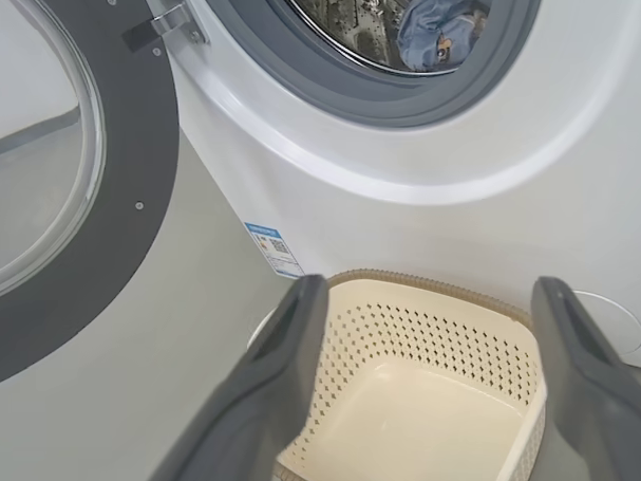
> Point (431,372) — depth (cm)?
59.9 centimetres
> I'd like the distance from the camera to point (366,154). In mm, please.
513 millimetres
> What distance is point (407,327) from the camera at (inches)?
23.2 inches
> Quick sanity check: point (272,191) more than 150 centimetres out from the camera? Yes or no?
no
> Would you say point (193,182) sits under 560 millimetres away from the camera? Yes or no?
no
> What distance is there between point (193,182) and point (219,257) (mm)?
283 millimetres
